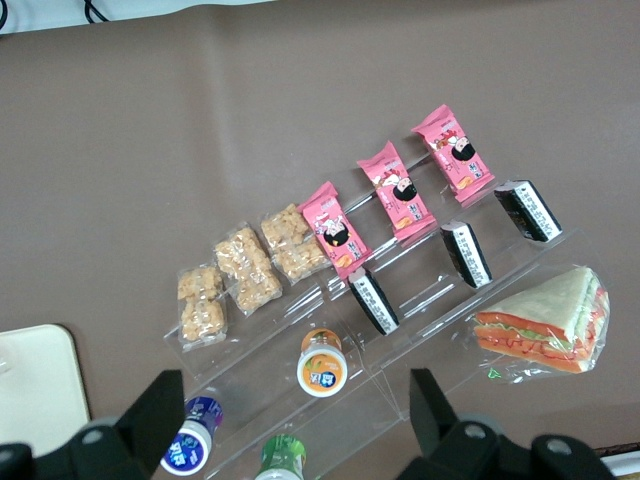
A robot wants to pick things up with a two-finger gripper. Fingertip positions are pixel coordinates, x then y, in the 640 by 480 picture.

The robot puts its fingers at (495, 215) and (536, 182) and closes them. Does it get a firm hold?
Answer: Yes

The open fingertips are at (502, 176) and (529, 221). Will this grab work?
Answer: No

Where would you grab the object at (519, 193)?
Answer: [[502, 223], [544, 197]]

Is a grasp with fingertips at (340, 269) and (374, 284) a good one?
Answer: No

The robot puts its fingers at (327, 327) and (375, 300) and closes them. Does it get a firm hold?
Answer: No

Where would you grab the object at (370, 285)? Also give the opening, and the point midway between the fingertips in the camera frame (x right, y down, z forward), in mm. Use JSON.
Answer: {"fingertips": [[353, 309], [389, 286]], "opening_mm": 52, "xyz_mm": [58, 70, 471]}

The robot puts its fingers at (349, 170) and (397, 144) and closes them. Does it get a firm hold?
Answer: No

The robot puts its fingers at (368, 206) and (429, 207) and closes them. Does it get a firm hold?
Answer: No

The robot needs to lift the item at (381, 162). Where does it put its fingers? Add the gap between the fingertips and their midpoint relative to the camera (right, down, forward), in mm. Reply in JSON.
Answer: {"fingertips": [[372, 208], [415, 183]], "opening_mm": 70, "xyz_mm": [98, -63, 542]}

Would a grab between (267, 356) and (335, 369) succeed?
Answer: No

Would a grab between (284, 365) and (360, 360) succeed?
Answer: Yes

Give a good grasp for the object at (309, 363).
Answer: [[290, 362], [354, 363]]

